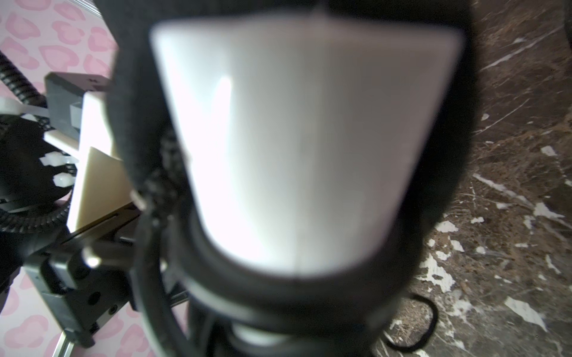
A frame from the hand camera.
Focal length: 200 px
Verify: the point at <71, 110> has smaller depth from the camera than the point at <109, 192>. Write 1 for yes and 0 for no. 1
